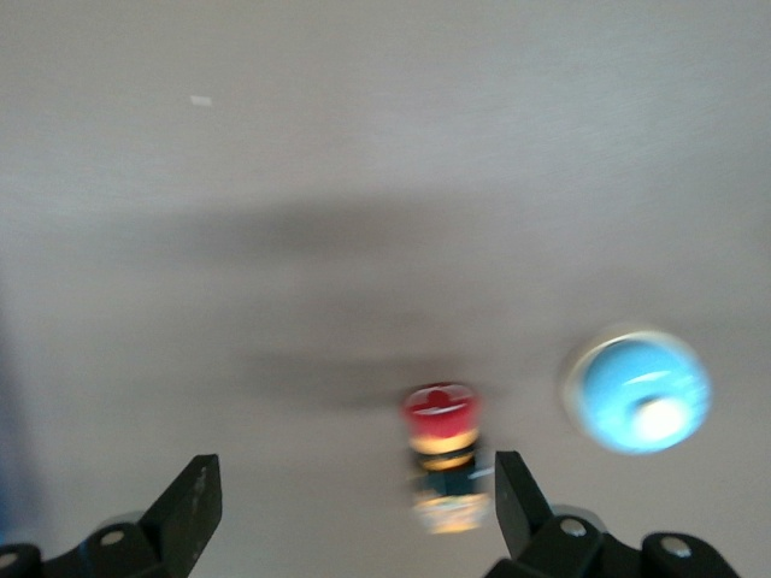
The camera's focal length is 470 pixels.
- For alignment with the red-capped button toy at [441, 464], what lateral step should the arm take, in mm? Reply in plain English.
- With respect to the gripper tips, the lateral displacement of the red-capped button toy at [441, 464] is 40 mm to the right.
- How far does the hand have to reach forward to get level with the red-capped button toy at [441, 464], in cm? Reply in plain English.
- In the gripper's forward direction, the gap from the tips to the red-capped button toy at [441, 464] measures 8.2 cm.
